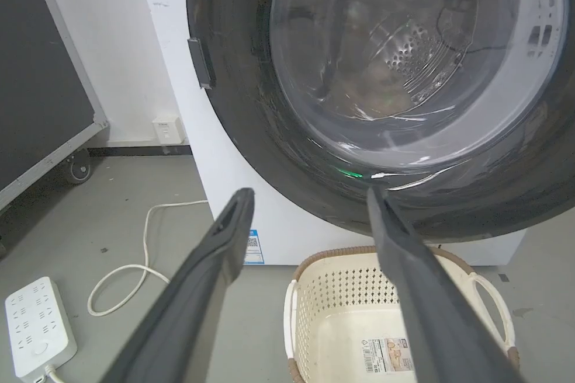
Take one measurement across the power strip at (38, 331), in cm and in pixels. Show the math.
True span ≈ 11.8 cm
Endpoints: (10, 341), (68, 322)
Span in pixels = √((68 - 10)² + (341 - 322)²) = 61 px
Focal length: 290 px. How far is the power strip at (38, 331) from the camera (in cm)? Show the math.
Distance from the camera = focal length · true span / span in pixels = 290 · 11.8 / 61 = 56.1 cm
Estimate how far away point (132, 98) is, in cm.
103.3
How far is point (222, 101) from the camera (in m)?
0.39
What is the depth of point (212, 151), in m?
0.47
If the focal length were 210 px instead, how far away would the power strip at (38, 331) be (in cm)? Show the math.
Distance from the camera = focal length · true span / span in pixels = 210 · 11.8 / 61 = 40.6 cm
